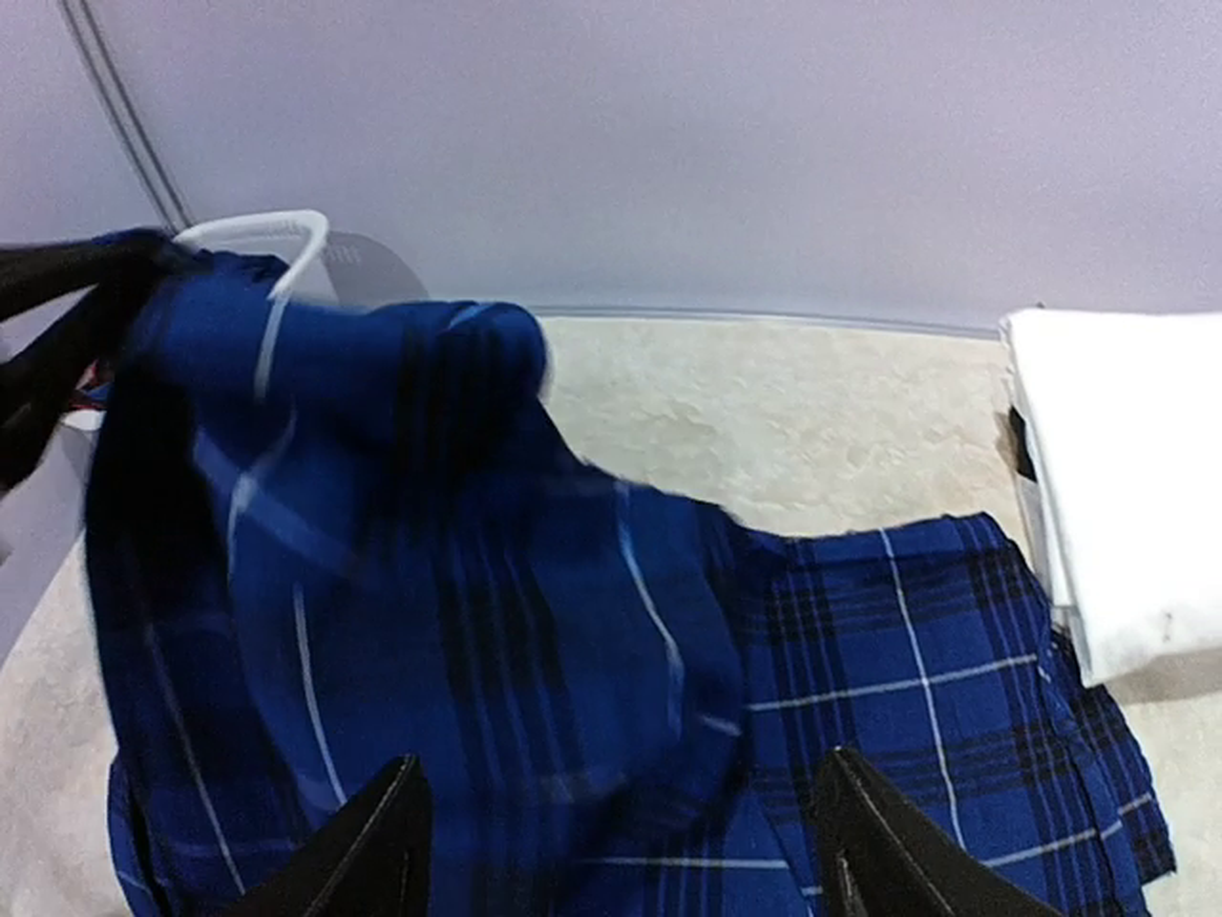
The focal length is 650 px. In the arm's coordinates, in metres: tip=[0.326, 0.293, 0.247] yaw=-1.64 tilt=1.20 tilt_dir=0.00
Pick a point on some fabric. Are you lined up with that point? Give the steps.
Fabric: pixel (1114, 390)
Spot straight below the gripper: (710, 895)
Error right in the picture: about 0.274 m
Error up in the picture: about 0.208 m
Picture right, in the arm's axes = (cos(yaw), sin(yaw)) = (cos(-1.64), sin(-1.64)) = (-0.069, -0.998)
Picture up, in the arm's axes = (-sin(yaw), cos(yaw)) = (0.998, -0.069)
Move = error right * picture right + error up * picture up = 0.274 * (-0.069, -0.998) + 0.208 * (0.998, -0.069) = (0.189, -0.288) m
New position = tip + move = (0.326, 0.293) + (0.189, -0.288) = (0.515, 0.005) m
Length of the move = sqrt(0.189^2 + (-0.288)^2) = 0.344 m
Lined up (within 0.02 m)? 0.344 >= 0.02, so no
